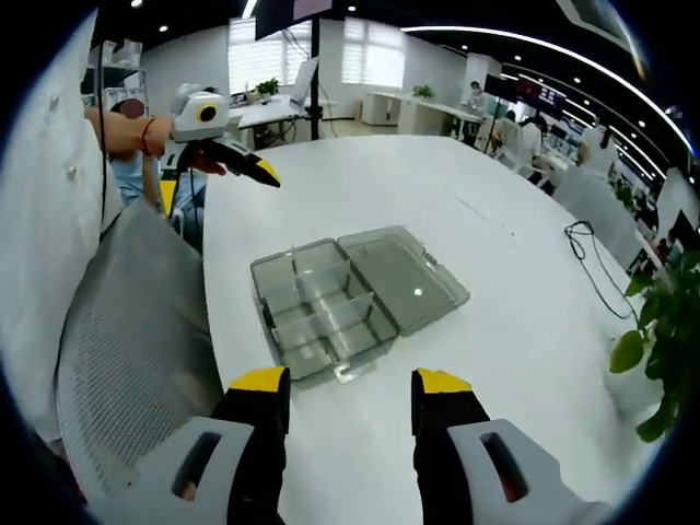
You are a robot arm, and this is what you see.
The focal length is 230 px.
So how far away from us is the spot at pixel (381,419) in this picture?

~19.3 cm.

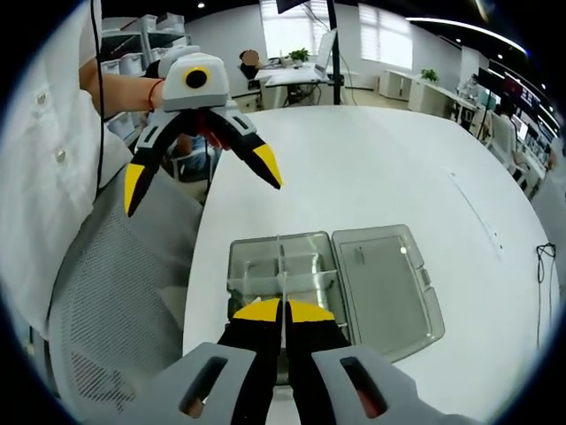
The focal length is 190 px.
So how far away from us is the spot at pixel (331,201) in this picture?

~30.3 cm.

